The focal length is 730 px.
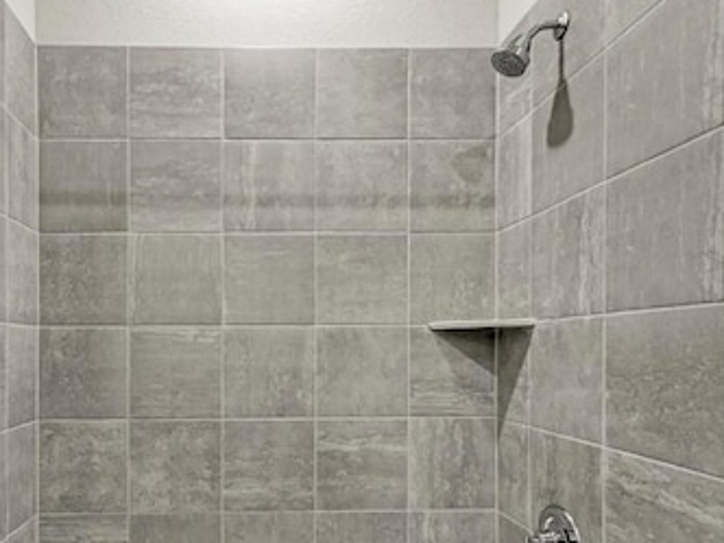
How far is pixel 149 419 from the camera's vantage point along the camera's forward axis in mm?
1897

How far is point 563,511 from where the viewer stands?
5.14 feet

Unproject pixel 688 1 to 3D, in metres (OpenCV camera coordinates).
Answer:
(0.48, -0.40, 1.23)

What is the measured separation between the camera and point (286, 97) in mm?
2046

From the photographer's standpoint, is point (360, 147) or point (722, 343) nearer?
point (722, 343)

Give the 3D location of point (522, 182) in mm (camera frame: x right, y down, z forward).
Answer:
(389, -216, 1933)

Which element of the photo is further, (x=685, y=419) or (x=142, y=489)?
(x=142, y=489)

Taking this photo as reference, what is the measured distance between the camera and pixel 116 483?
1864 mm

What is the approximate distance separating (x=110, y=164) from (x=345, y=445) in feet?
3.28

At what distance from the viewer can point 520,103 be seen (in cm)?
196

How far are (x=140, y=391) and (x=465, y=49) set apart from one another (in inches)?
51.2

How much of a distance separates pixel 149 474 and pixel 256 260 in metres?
0.65

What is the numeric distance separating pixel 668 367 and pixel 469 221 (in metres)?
0.96

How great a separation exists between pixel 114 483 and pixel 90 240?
0.66 metres

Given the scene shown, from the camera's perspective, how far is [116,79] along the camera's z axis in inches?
77.6

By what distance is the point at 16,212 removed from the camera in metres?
1.70

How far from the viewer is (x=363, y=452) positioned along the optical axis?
1988mm

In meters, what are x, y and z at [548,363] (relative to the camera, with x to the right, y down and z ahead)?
(0.41, 0.21, 1.71)

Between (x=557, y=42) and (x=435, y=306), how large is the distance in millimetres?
715

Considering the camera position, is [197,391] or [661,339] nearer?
[661,339]

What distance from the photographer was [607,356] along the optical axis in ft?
4.67
